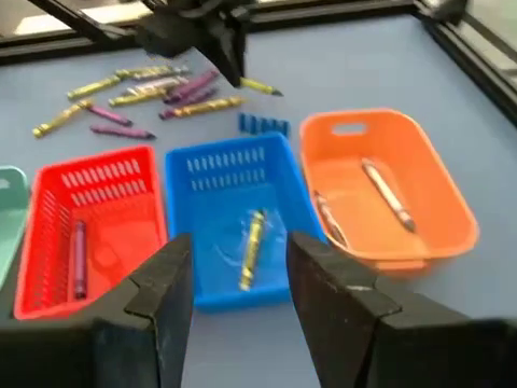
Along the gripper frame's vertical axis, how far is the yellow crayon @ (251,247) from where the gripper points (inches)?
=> down 3.8
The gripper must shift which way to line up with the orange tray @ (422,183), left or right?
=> right
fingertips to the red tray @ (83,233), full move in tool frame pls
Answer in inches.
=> left 5.1 / down 3.9 / forward 8.2
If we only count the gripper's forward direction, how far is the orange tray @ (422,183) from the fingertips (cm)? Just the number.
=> 18.9
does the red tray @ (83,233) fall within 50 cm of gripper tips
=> Yes.
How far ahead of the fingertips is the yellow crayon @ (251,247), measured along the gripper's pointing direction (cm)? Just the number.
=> 17.7
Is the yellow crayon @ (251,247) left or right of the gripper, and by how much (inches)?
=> right 1.1
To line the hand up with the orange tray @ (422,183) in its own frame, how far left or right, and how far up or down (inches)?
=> right 6.9 / down 1.6
